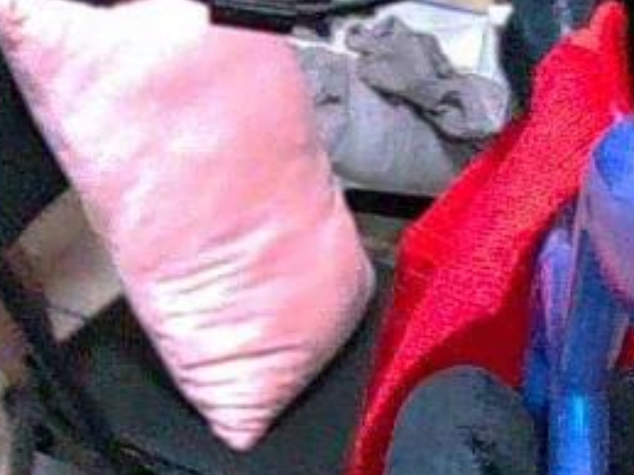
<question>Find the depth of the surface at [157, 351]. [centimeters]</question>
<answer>92.0 centimeters.</answer>
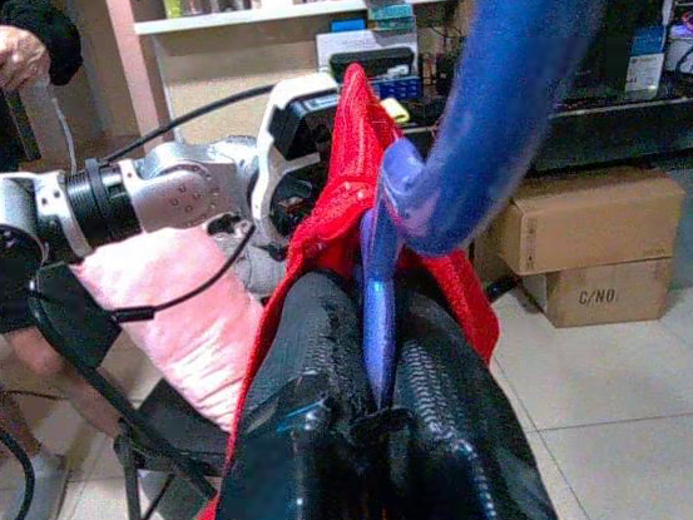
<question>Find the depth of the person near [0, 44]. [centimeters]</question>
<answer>69.9 centimeters.</answer>
